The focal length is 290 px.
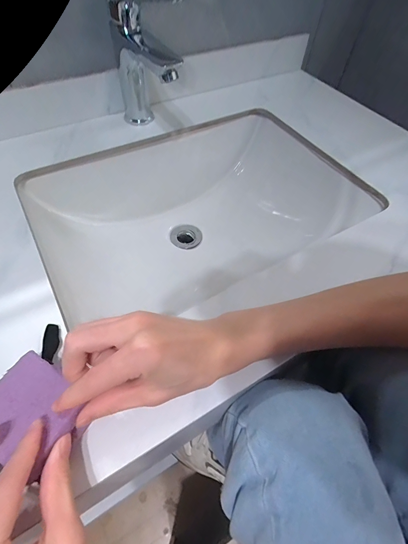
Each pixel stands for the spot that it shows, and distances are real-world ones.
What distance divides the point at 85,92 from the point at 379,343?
1.746 feet

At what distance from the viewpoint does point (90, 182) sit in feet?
1.657

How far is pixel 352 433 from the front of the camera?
23.2 centimetres

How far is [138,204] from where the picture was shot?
0.558 m

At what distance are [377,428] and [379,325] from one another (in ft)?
0.365

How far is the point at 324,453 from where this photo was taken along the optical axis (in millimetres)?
219

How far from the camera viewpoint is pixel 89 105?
48.1 centimetres

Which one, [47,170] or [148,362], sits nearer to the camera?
[148,362]

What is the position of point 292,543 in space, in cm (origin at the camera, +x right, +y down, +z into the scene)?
(6.5, 19.9, 21.4)

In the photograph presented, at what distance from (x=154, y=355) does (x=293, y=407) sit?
0.422ft

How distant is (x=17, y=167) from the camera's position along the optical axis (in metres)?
0.400

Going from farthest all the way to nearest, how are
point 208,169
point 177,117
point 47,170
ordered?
point 208,169 → point 177,117 → point 47,170

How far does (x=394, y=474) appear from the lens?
27.5cm

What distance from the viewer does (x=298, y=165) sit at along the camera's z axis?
1.665ft

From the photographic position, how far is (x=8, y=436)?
7.93 inches

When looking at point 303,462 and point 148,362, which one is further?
point 303,462

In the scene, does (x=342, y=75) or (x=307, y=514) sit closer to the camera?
(x=307, y=514)

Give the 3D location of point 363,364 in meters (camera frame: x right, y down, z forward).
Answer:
(0.149, 0.086, 0.271)

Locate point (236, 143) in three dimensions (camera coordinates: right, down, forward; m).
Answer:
(0.062, -0.248, 0.560)

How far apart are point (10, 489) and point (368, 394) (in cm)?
28.7

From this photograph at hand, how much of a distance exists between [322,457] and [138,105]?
517 millimetres

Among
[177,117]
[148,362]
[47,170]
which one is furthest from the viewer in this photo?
[177,117]

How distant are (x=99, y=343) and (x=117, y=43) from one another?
425 millimetres
